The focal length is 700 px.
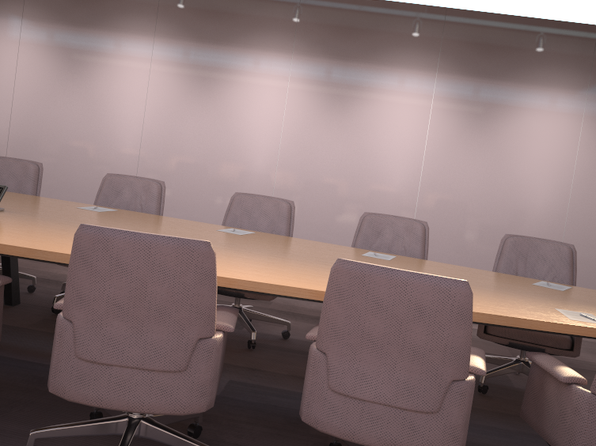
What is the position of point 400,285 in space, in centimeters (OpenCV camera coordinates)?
(34, 20, 233)

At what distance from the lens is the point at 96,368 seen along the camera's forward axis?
2429 mm

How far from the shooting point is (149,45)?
7.72 metres

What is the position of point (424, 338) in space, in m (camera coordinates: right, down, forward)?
(0.42, 0.39, 2.36)

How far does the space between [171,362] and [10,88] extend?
256 inches

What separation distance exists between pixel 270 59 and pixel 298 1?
69 cm

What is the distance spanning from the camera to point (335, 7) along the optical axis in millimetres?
7451

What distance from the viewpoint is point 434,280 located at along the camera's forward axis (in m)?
2.30

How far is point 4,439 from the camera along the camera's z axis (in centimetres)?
281

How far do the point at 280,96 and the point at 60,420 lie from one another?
512 cm

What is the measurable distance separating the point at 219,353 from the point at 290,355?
2037 millimetres

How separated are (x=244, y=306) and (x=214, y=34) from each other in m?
3.78

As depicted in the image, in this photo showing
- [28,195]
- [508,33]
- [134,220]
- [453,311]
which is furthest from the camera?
[508,33]

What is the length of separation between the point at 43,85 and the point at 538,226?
18.6 ft

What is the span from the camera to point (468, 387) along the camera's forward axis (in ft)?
7.98

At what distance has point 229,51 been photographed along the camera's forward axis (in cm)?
762

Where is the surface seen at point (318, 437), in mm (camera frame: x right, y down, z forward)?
(95, 992, 3280)

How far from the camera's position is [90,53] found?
25.6ft

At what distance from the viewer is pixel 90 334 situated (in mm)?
2424

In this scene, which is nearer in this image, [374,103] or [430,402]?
[430,402]

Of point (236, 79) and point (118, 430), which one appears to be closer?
point (118, 430)

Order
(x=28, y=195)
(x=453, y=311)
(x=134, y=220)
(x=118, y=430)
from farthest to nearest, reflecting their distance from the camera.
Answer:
(x=28, y=195), (x=134, y=220), (x=118, y=430), (x=453, y=311)
